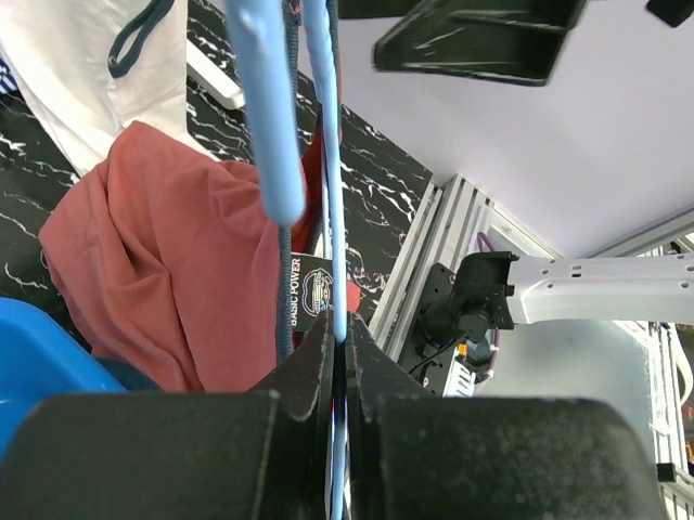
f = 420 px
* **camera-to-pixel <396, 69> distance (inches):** 7.4
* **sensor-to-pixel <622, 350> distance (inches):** 30.5
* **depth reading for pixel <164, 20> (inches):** 14.4
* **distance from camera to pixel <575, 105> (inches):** 23.7
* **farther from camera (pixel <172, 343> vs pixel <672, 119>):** pixel <672, 119>
